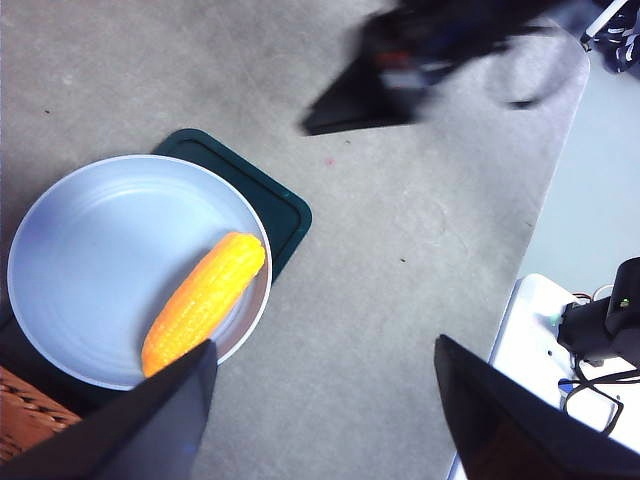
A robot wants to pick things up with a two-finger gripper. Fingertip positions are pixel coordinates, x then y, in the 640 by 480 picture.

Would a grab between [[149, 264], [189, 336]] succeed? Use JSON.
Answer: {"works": false, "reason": "too_narrow"}

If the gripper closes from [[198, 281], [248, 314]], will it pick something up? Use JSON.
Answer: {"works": false, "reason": "too_narrow"}

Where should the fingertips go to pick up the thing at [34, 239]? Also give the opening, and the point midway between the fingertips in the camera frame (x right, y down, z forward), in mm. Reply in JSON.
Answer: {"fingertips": [[160, 284], [202, 357]], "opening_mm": 72, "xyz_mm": [-123, 67, 382]}

